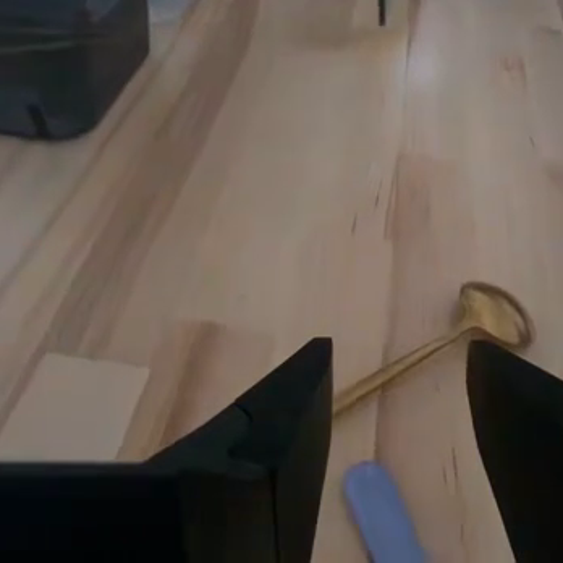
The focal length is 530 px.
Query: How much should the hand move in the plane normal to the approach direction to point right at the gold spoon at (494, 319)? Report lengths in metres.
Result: right: 0.051 m, down: 0.044 m
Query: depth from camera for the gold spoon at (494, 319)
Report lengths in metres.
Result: about 0.238 m
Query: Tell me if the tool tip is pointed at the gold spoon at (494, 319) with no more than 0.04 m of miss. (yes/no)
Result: no
